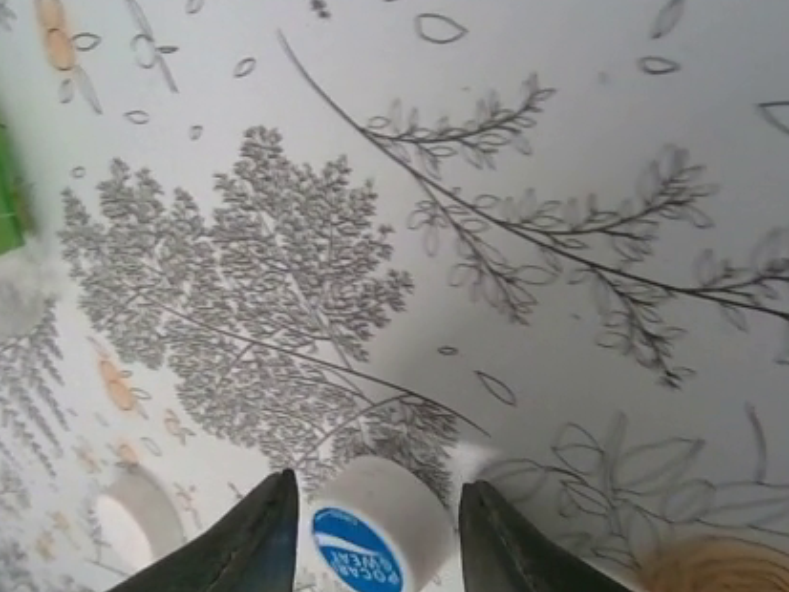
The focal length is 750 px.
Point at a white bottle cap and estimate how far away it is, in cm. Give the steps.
Position in the image: (381, 528)
Edges: (330, 480), (429, 579)
Size in pixels = sqrt((429 - 330)^2 + (579 - 480)^2) = 140 px
Physical size: about 2.8 cm
Depth = focal length * physical size / size in pixels = 750 * 2.8 / 140 = 15.0 cm
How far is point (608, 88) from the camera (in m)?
0.10
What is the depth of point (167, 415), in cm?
21.3
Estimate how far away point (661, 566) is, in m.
0.13
